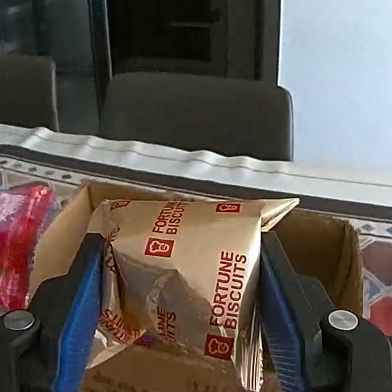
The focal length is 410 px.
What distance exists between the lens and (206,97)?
2.379 ft

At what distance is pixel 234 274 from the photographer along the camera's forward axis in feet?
0.339

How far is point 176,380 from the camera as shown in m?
0.225

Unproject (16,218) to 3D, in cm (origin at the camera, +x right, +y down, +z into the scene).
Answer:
(-7.7, 1.1, 16.3)

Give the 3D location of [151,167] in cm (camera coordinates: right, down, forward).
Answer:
(-7.4, -4.7, 67.6)

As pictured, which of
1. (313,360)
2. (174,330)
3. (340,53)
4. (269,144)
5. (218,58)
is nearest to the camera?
(313,360)

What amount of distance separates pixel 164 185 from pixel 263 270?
0.532 m

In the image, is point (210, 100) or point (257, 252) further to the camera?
point (210, 100)

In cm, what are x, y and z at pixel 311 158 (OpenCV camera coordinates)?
(43.2, -13.2, 148.1)

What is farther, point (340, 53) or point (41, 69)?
point (340, 53)

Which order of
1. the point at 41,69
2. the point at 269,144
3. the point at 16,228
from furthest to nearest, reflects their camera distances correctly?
the point at 41,69 > the point at 269,144 > the point at 16,228

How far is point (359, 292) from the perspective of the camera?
0.246 m

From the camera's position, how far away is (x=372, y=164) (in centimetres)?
142.7

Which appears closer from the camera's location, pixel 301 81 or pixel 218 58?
pixel 301 81

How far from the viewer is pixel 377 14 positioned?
1.129 m

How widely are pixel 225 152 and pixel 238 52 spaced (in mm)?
960

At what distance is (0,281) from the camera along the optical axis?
16.5 cm

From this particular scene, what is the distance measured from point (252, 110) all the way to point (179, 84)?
144mm

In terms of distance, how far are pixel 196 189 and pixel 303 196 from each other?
0.534ft

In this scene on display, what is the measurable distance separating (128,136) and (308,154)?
89.7 centimetres

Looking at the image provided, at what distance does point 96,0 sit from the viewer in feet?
4.846

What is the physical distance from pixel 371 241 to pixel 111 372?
1.277ft

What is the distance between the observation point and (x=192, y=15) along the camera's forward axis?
101.08 inches
